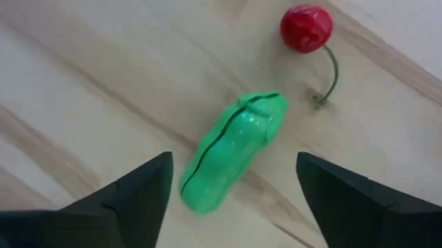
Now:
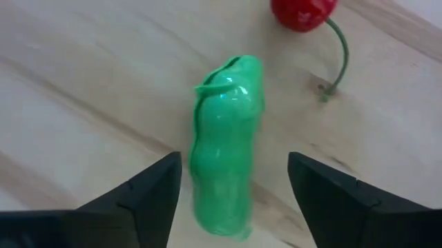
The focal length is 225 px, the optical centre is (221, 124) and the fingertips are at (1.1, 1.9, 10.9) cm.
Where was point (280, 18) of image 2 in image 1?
[287, 41]
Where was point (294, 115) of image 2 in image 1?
[291, 118]
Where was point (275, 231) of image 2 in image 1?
[268, 215]
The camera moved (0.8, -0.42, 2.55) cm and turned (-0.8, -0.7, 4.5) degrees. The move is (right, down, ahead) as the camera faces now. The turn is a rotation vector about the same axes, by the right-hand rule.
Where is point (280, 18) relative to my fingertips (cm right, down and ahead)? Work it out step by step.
Same point in image 1: (287, 41)
Lens distortion: small
With the camera's turn undone = (287, 41) rotated by (0.8, 0.7, -4.5) degrees = (283, 32)
Parallax in y = 32 - 18 = 14 px
Pixels from centre = 32 - 124 = -92 px
Depth = (focal length · move down - pixels from centre · move ahead) / parallax = (225 · (-0.42) - (-92) · 2.55) / 14 = (-94.5 - (-234.6)) / 14 = 140.1 / 14 = 10.0 cm
Right of the camera = (x - centre x) · depth / focal length = (280 - 221) · 10.0 / 225 = 2.6 cm
Down from the camera = (y - centre y) · depth / focal length = (18 - 124) · 10.0 / 225 = -4.7 cm
Offset = (right, down, depth) - fingertips = (2.6, -4.7, 10.0) - (1.1, 1.9, 10.9) = (1.5, -6.6, -0.9) cm
Between the fingers? no
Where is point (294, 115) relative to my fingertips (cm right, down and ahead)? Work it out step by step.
Same point in image 1: (291, 118)
Lens distortion: small
With the camera's turn undone = (291, 118) rotated by (0.8, 0.7, -4.5) degrees = (293, 109)
Parallax in y = 109 - 115 = -6 px, too small to triangulate
Estimated depth ≈ 11.7 cm
Right of the camera = (x - centre x) · depth / focal length = (294 - 221) · 11.7 / 225 = 3.8 cm
Down from the camera = (y - centre y) · depth / focal length = (115 - 124) · 11.7 / 225 = -0.5 cm
Offset = (right, down, depth) - fingertips = (3.8, -0.5, 11.7) - (1.1, 1.9, 10.9) = (2.7, -2.4, 0.8) cm
Between the fingers? no
